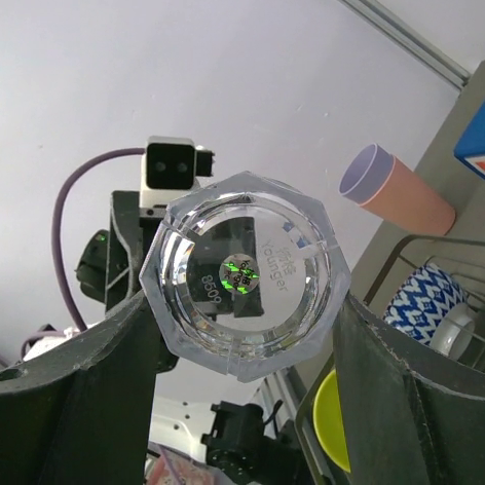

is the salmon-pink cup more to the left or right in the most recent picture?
right
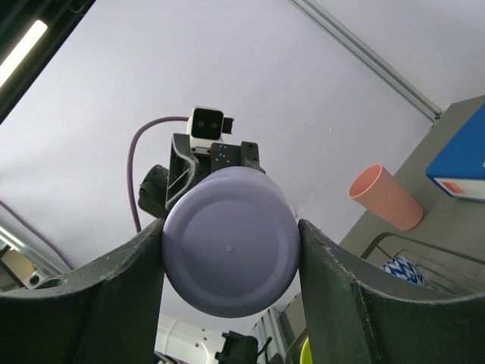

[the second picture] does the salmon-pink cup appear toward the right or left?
right
